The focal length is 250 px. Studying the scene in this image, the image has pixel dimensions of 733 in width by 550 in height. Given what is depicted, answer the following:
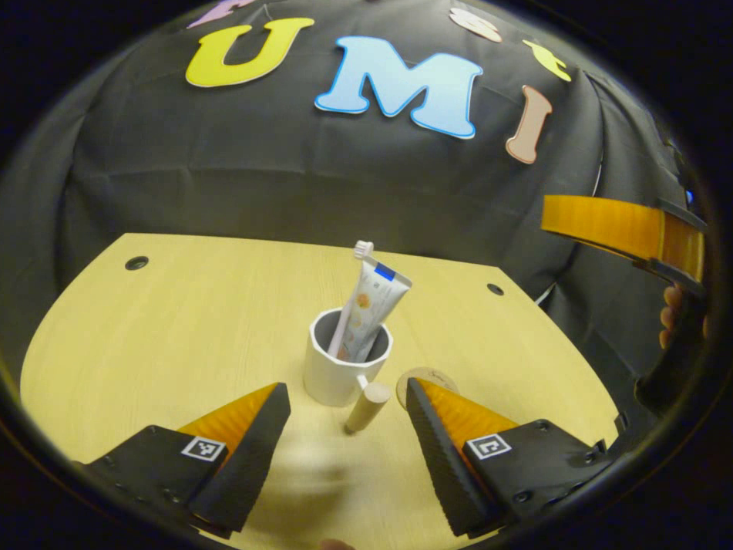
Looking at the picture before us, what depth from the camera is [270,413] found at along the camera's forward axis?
0.11 metres

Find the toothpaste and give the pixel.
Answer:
(371, 310)

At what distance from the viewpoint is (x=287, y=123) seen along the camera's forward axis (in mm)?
449

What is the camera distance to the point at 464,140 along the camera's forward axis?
0.52 meters

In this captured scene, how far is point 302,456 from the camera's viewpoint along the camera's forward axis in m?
0.20

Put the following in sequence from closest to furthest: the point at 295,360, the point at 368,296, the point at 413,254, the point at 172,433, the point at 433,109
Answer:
the point at 172,433
the point at 368,296
the point at 295,360
the point at 433,109
the point at 413,254

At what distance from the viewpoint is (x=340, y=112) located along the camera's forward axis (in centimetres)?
45.1

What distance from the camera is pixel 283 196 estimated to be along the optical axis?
56.4 cm

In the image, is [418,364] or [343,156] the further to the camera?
[343,156]

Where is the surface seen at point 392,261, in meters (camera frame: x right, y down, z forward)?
(0.072, -0.041, 0.671)

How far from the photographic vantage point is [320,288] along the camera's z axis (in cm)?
49.4

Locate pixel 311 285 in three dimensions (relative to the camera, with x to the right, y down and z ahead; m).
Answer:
(-0.114, 0.023, 0.497)

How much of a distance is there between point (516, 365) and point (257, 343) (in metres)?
0.50

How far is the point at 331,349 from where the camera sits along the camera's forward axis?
271 millimetres

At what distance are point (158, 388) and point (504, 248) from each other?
98.4 centimetres

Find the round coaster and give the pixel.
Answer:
(440, 376)

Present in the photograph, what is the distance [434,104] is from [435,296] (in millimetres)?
547

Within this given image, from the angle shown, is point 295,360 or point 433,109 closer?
point 295,360

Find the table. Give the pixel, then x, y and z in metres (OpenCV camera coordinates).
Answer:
(179,322), at (-0.305, 0.087, 0.314)

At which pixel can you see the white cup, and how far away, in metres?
(343, 366), 0.218 metres

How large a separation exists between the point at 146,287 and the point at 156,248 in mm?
190
